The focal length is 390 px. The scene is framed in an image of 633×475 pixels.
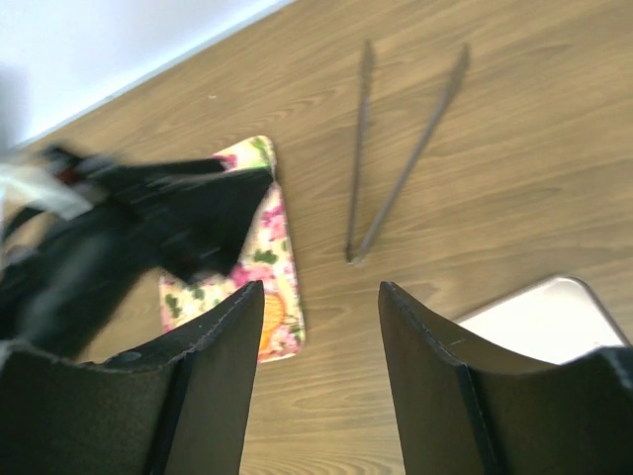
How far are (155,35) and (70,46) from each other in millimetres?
141

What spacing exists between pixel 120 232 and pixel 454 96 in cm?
38.6

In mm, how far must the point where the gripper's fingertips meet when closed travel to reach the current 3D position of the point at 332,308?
316

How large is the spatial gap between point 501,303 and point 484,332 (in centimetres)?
3.4

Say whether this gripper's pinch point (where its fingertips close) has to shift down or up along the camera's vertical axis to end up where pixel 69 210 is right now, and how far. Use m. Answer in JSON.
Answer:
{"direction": "up", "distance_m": 0.032}

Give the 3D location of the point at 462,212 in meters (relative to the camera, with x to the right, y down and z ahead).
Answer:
(0.152, -0.031, 0.416)

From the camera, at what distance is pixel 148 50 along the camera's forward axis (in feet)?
2.193

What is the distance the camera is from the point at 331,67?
511 millimetres

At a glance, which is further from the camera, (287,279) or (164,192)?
(287,279)

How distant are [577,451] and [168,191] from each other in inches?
7.94

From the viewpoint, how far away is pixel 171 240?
20.6 cm

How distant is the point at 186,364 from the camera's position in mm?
66

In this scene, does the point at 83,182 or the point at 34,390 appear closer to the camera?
the point at 34,390

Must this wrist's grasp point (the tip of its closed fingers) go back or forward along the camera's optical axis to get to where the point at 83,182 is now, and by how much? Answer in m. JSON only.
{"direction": "forward", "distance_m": 0.039}

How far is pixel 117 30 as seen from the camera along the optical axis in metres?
0.618

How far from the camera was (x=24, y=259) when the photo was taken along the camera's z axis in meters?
0.200

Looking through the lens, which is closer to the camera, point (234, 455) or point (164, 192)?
point (234, 455)

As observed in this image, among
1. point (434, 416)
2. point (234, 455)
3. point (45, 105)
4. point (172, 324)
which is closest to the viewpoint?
point (434, 416)

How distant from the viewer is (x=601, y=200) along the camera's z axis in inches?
14.42

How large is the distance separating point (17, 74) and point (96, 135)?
168 mm

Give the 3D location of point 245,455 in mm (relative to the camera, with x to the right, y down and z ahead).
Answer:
(-93, 266, 476)

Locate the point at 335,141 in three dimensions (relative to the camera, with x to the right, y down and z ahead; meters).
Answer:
(0.019, -0.127, 0.491)

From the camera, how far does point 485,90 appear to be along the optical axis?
16.76 inches

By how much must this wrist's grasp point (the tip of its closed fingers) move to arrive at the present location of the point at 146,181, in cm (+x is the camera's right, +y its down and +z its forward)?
(-8.9, -4.8, 5.0)

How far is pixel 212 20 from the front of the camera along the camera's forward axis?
62.0cm

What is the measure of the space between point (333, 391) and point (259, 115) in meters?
0.380

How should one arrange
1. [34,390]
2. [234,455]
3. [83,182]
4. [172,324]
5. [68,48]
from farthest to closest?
[68,48] > [172,324] > [83,182] > [234,455] > [34,390]
